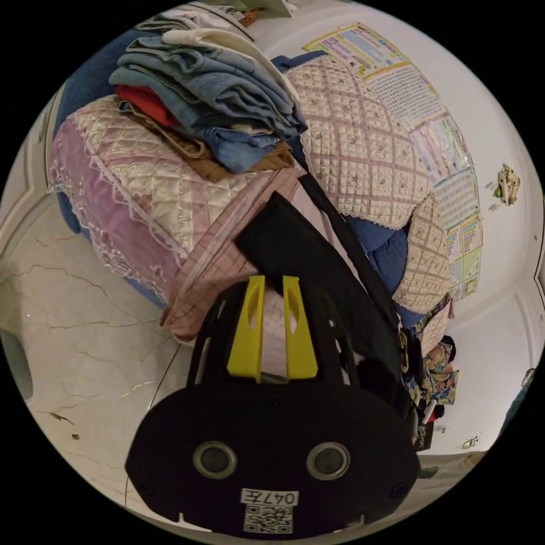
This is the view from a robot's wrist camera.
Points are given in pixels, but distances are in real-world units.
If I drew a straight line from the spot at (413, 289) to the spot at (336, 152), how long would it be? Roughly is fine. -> The direct distance between the spot at (413, 289) and the spot at (336, 152) works out to 1.43 metres.
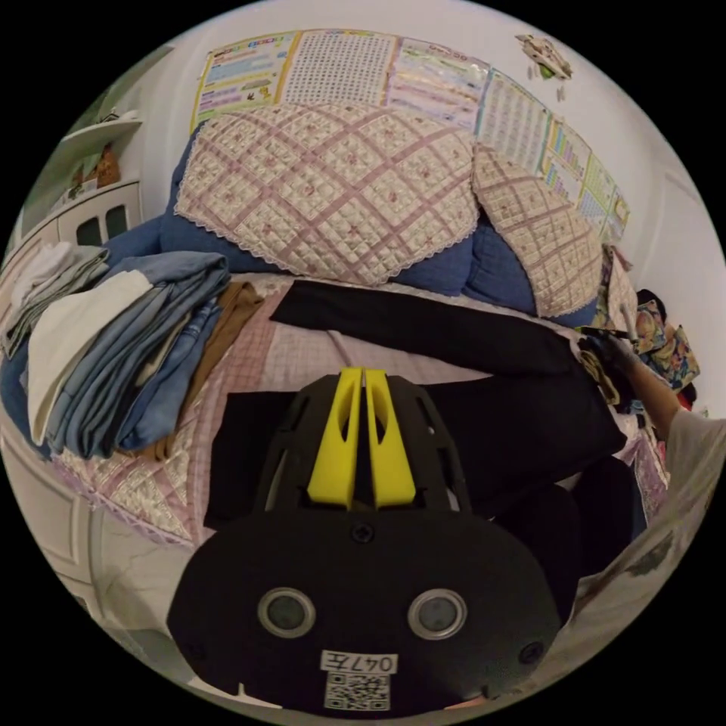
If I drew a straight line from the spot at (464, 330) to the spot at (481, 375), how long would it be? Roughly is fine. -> The direct distance between the spot at (464, 330) and the spot at (481, 375) works out to 0.22 metres.
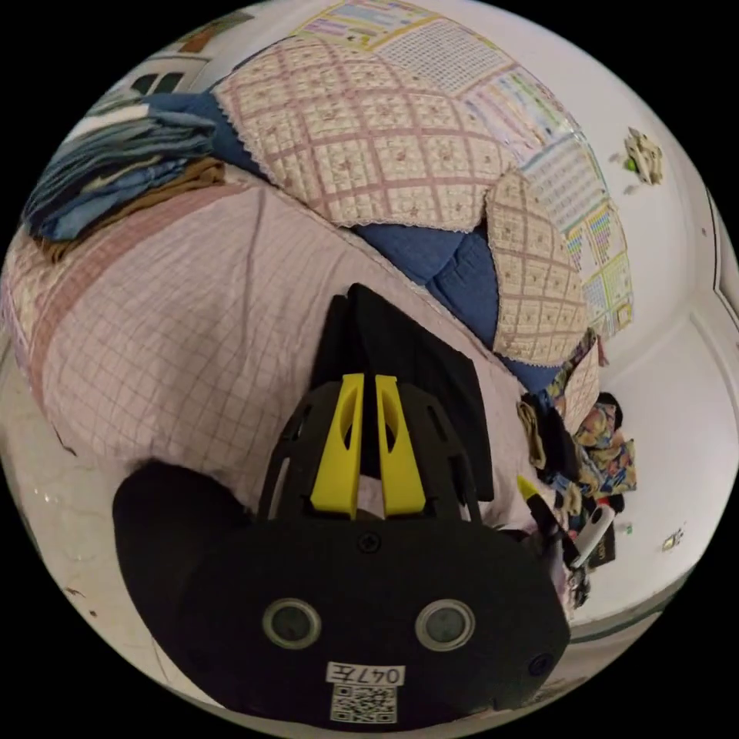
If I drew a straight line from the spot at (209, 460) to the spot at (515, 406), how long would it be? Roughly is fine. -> The direct distance between the spot at (209, 460) and the spot at (515, 406) works out to 1.33 metres.
